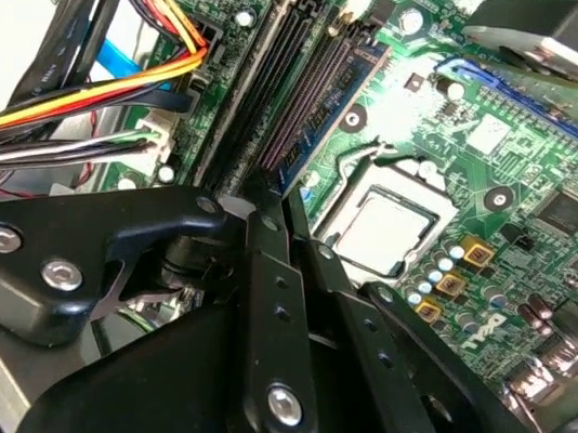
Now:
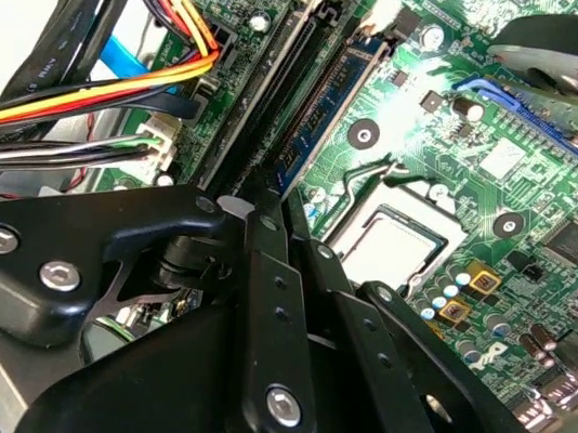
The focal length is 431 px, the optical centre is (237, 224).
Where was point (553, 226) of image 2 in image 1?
[543, 198]
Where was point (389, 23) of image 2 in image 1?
[365, 10]
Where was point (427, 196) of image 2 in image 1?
[416, 174]
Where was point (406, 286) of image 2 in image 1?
[402, 262]
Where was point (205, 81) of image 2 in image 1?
[197, 76]
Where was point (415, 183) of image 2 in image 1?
[404, 162]
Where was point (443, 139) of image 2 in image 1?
[429, 118]
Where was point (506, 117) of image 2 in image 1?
[488, 94]
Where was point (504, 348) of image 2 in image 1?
[503, 318]
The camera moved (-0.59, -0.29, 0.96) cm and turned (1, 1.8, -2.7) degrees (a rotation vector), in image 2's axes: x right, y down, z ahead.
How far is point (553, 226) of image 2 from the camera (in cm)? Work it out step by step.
Match in image 1: (543, 198)
Lens distortion: small
With the camera's turn undone = (543, 198) rotated by (-1, -1.8, 2.7) degrees = (524, 220)
Shift in x = 524 - 553 = -29 px
Pixels from centre = 524 - 237 = 287 px
Depth = (focal length × move right - pixels from centre × move ahead) / shift = (431 × (-0.59) - 287 × 0.96) / (-29) = (-254.29 - 275.52) / (-29) = -529.81 / (-29) = 18.3 cm
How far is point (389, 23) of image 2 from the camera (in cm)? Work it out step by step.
Match in image 1: (365, 10)
Lens distortion: small
With the camera's turn undone = (365, 10) rotated by (-1, -1.8, 2.7) degrees = (359, 27)
Shift in x = 359 - 389 = -30 px
Pixels from centre = 359 - 237 = 122 px
Depth = (focal length × move right - pixels from centre × move ahead) / shift = (431 × (-0.59) - 122 × 0.96) / (-30) = (-254.29 - 117.12) / (-30) = -371.41 / (-30) = 12.4 cm
